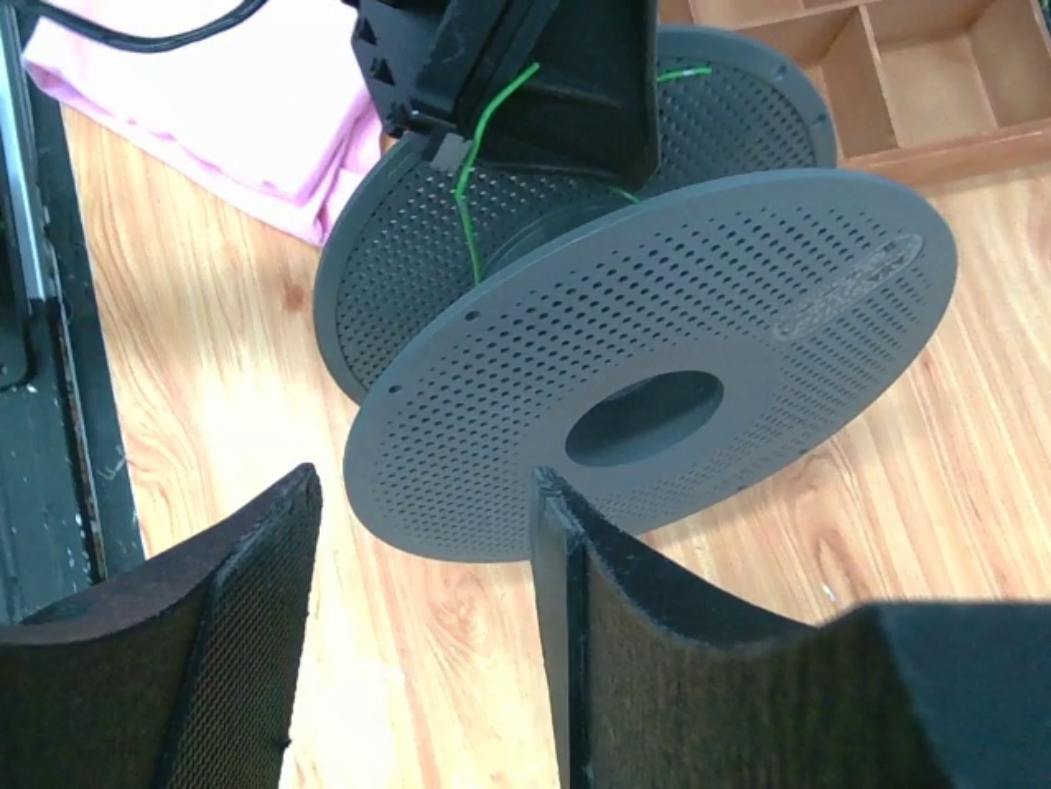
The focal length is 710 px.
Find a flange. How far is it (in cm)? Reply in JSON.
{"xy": [667, 353], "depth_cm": 19.8}
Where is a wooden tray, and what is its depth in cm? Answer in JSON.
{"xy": [934, 73], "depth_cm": 40.4}
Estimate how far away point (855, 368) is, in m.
0.23
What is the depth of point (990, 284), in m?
0.39
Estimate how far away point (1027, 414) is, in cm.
37.6
